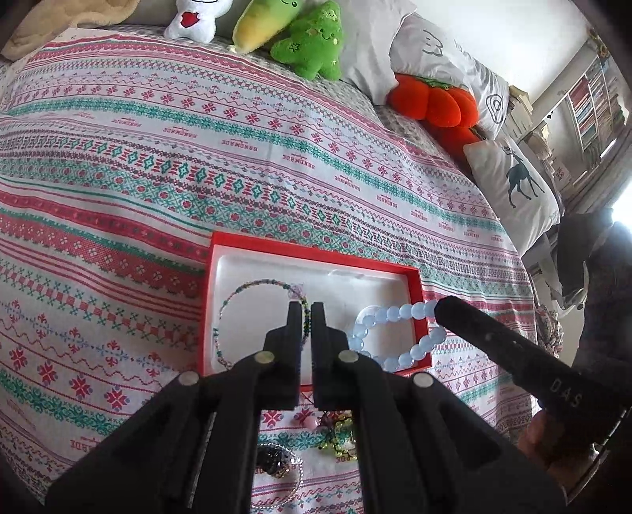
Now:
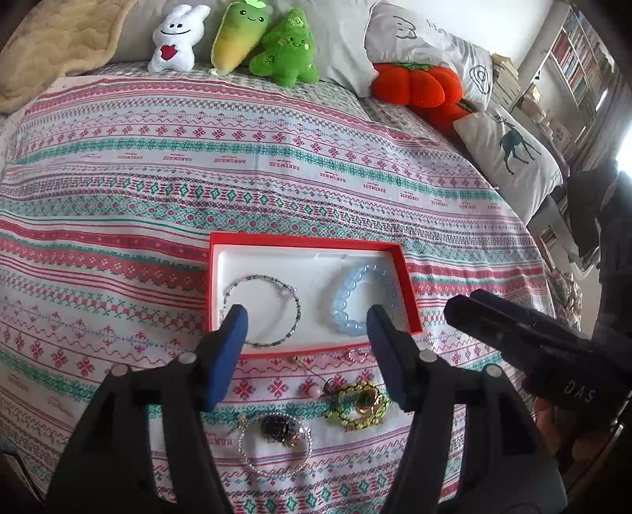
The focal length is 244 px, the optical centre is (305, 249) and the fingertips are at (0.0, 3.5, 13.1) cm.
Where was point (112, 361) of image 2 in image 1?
[78, 371]
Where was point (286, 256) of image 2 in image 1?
[294, 269]
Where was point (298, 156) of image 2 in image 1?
[315, 154]
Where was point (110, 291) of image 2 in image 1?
[80, 284]
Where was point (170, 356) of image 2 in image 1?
[147, 373]
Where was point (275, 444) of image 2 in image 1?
[263, 475]
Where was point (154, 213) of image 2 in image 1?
[144, 193]
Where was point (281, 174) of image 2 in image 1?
[295, 171]
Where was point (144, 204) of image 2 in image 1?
[133, 180]
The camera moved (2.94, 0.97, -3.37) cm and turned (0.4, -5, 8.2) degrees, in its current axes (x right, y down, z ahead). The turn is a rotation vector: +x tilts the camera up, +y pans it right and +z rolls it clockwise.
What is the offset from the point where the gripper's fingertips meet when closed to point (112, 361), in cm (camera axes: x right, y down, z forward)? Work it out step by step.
Same point in image 1: (78, 371)
Lens distortion: too large to triangulate
Depth: about 13.6 cm
Right of the camera: about -15.8 cm
Down from the camera: about 9.1 cm
Offset = (right, down, depth) - fingertips = (-15.8, 9.1, 13.6) - (0.0, 3.5, 13.1) = (-15.8, 5.6, 0.5) cm
If I closed now, would that point be between the fingertips? no
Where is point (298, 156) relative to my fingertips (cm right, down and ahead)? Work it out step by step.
Same point in image 1: (315, 154)
Lens distortion: small
Corrected for the turn = (315, 154) rotated by (-0.4, 5, -8.2) degrees = (323, 154)
Disparity in x = 323 - 298 = 25 px
Pixels from centre = 323 - 305 = 18 px
Depth = (focal length * move right - pixels from centre * move ahead) / disparity = (244 * 2.94 - 18 * (-3.37)) / 25 = (717.36 - (-60.66)) / 25 = 778.02 / 25 = 31.1 cm
Right of the camera: about -1.0 cm
Down from the camera: about -12.5 cm
Offset = (right, down, depth) - fingertips = (-1.0, -12.5, 31.1) - (0.0, 3.5, 13.1) = (-1.0, -16.0, 18.0) cm
If I closed now, would that point be between the fingertips? no
